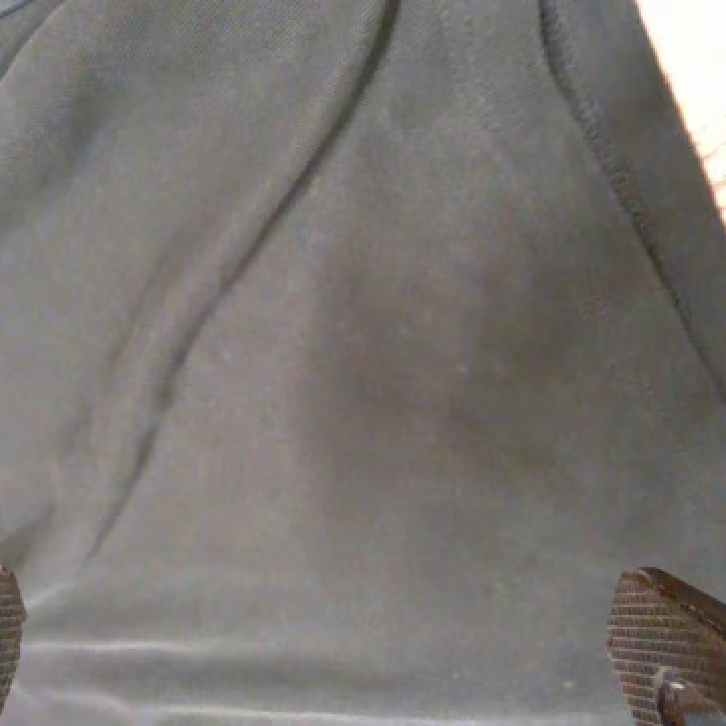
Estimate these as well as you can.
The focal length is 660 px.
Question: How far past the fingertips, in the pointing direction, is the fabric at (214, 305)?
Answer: 11.3 cm

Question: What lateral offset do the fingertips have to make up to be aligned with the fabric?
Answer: left: 3.1 cm

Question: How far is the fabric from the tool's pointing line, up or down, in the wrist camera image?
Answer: up: 0.5 cm

